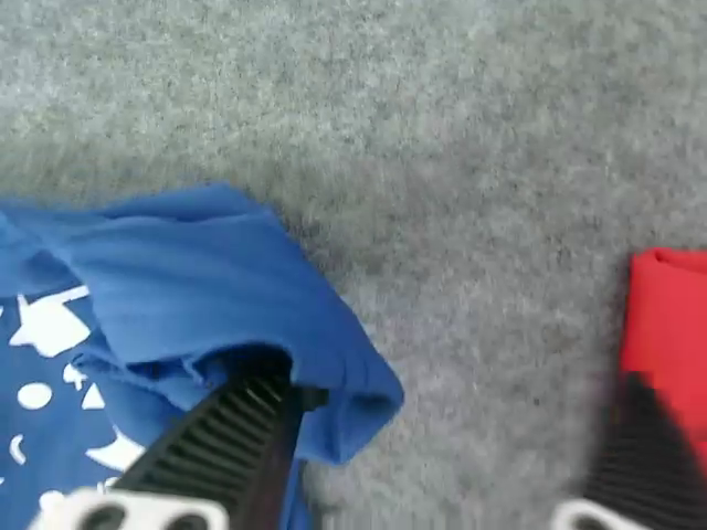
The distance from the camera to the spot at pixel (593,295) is 8 inches.
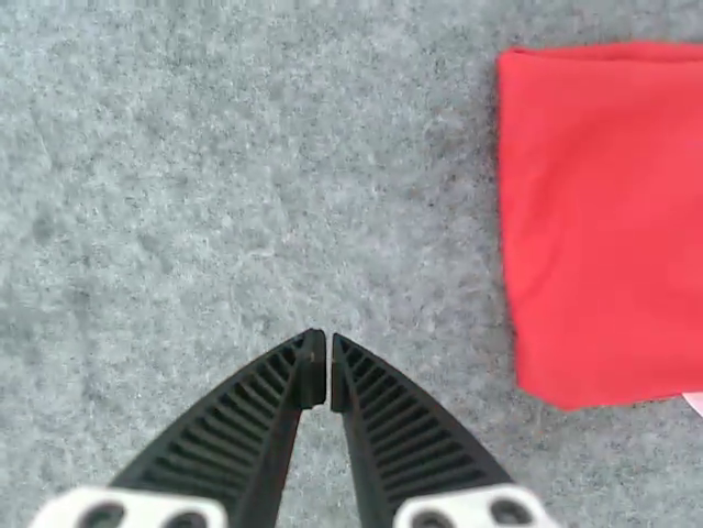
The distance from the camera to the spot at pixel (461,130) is 9 inches.
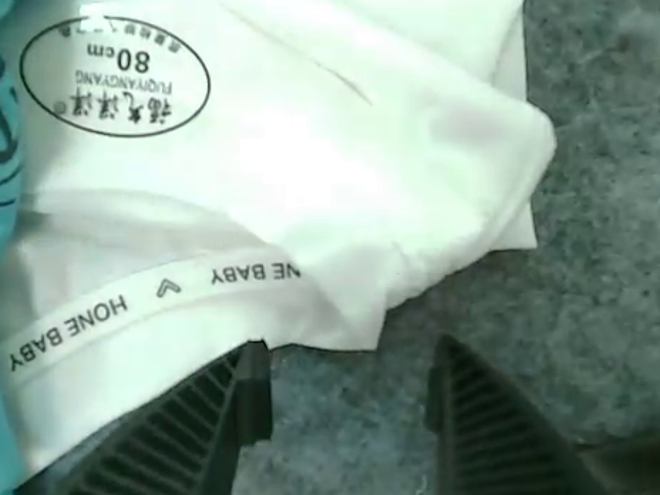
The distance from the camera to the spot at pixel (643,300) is 6 inches.
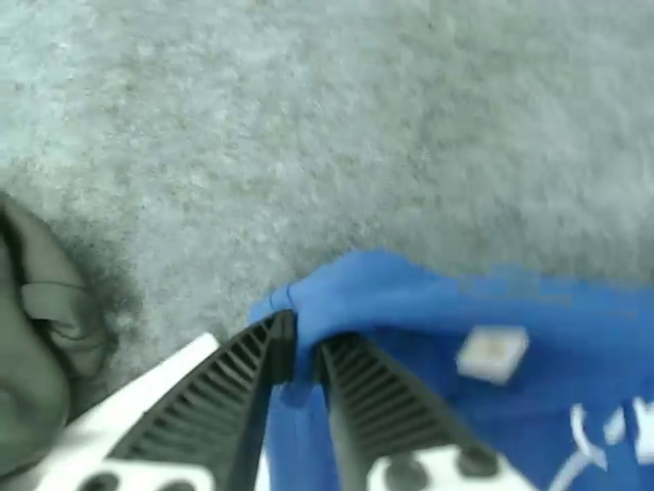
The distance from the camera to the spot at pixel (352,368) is 4 inches.
